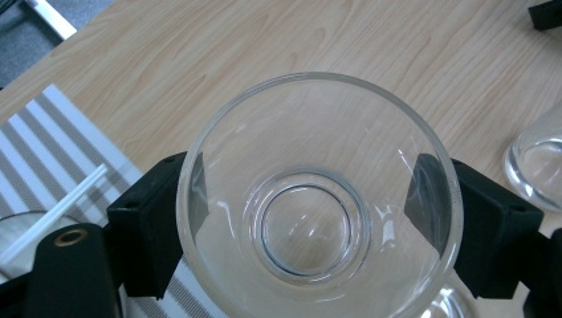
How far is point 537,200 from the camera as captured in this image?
0.206m

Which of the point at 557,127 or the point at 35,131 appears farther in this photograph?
the point at 35,131

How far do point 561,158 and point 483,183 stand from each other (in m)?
0.212

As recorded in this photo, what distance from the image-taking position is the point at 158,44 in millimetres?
327

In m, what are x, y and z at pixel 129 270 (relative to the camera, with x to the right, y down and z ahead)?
(-0.038, 0.028, 0.071)

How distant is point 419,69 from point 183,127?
0.229 meters

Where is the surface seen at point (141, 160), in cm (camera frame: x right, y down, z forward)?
(-13.3, 0.2, 27.2)

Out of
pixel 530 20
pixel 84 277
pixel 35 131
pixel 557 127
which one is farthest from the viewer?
pixel 35 131

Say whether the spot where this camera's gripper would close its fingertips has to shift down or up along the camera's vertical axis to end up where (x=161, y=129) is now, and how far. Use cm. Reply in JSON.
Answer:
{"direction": "up", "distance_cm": 3.7}

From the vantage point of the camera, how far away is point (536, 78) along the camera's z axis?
24.6cm

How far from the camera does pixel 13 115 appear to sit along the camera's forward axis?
32.0cm

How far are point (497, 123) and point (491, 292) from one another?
0.712ft

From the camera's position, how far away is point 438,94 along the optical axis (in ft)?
0.830

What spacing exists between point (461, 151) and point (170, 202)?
23.4cm

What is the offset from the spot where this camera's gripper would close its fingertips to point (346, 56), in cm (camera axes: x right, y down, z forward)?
(5.5, -10.9, 16.9)

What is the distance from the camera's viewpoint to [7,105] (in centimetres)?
32.6

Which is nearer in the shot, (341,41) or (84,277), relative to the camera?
(84,277)

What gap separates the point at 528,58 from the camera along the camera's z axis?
0.254 meters

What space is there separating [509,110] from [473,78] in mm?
40

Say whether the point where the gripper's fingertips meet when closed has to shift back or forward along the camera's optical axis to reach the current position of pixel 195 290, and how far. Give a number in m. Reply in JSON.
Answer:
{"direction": "forward", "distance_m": 0.105}

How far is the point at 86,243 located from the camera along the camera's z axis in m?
0.062

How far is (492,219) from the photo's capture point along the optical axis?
6.7 centimetres

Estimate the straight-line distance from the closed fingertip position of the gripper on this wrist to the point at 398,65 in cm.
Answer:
21.0

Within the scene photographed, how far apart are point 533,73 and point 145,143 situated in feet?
1.172

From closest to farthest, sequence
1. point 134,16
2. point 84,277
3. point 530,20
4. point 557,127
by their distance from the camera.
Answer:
point 84,277 → point 557,127 → point 530,20 → point 134,16

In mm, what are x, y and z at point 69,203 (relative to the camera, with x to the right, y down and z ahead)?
(-193, 40, 260)

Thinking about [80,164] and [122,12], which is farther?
[122,12]
